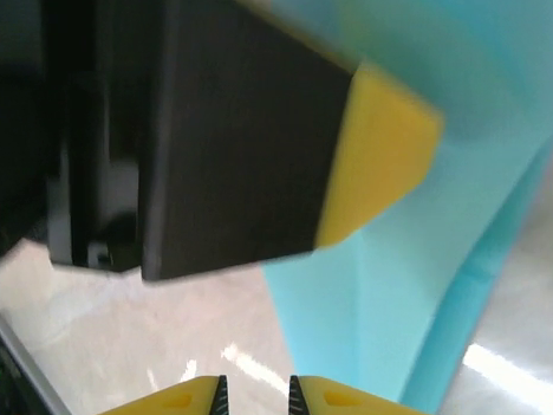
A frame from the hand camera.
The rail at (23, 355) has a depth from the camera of 40.6 cm.
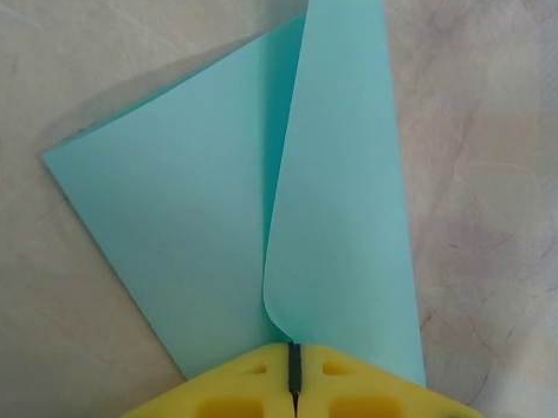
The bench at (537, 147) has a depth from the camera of 18.3 cm.
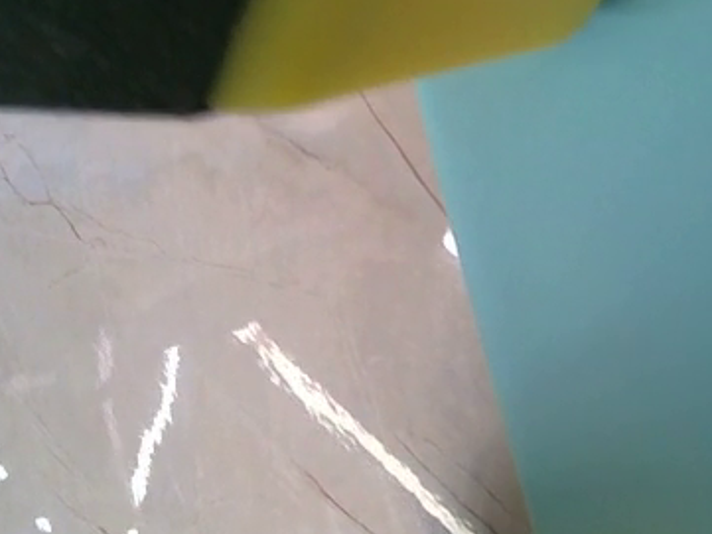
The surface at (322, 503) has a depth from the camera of 11.5 cm.
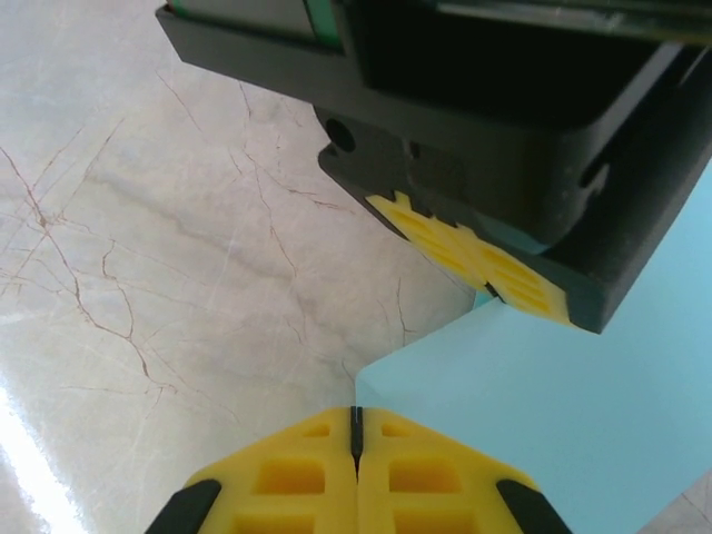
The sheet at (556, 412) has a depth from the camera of 12.9 cm.
